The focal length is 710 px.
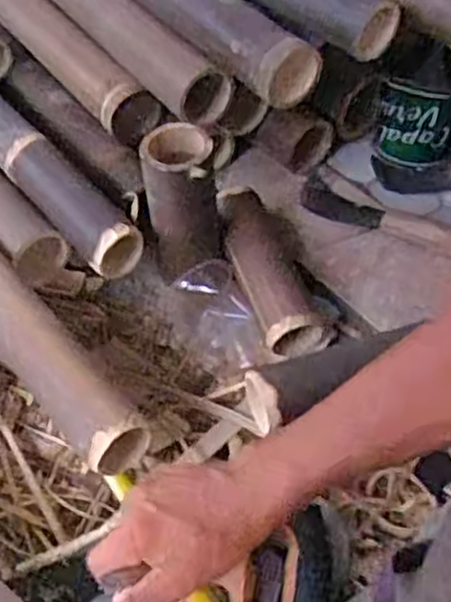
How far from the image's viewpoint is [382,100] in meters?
0.81

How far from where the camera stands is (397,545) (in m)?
0.64

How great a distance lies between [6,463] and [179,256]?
0.876 feet

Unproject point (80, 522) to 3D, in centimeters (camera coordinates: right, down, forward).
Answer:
(-13.0, 19.8, 63.4)

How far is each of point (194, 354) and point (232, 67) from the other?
11.67 inches

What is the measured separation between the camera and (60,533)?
61.2cm

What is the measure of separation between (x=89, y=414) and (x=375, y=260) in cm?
35.5

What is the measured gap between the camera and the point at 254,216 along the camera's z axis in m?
0.79

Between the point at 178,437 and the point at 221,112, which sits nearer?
the point at 178,437

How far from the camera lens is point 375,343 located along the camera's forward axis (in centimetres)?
66.4

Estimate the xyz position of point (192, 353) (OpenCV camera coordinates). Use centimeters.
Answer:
(-3.6, 5.6, 76.1)

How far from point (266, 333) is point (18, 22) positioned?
577 millimetres

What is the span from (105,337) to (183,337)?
0.09 metres

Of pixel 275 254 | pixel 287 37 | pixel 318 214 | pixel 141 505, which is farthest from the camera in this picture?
pixel 318 214

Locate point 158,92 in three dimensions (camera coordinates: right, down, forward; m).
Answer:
(-0.075, -0.233, 0.788)

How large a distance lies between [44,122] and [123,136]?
16.1cm

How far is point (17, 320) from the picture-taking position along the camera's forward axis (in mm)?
651

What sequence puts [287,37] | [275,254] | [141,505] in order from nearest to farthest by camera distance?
1. [141,505]
2. [287,37]
3. [275,254]

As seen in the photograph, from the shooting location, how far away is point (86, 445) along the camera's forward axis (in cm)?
58.1

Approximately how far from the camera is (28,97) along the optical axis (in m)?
0.93

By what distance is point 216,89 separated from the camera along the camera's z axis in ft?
2.49

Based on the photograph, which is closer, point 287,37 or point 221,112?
point 287,37
